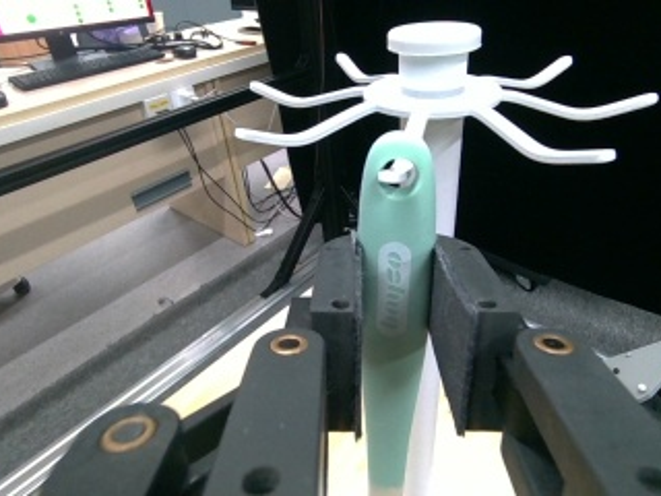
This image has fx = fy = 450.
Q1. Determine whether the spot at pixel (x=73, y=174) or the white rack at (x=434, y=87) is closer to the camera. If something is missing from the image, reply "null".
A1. white rack at (x=434, y=87)

